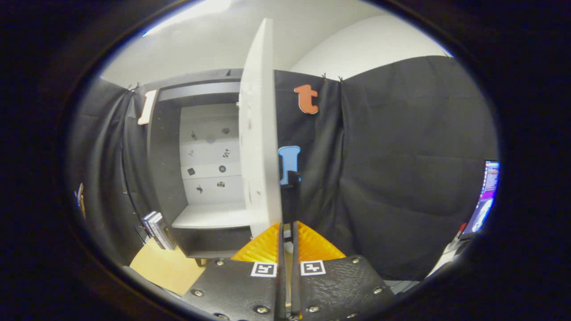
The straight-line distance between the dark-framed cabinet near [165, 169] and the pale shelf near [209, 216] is 11.5 inches.
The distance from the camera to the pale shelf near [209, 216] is 20.7 inches.
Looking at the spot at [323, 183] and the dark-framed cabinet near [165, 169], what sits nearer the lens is the dark-framed cabinet near [165, 169].
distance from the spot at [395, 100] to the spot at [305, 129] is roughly 26.7 inches
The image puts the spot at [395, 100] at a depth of 22.4 inches.
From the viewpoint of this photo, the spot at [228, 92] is 17.8 inches away.
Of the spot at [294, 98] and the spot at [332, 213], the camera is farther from the spot at [332, 213].
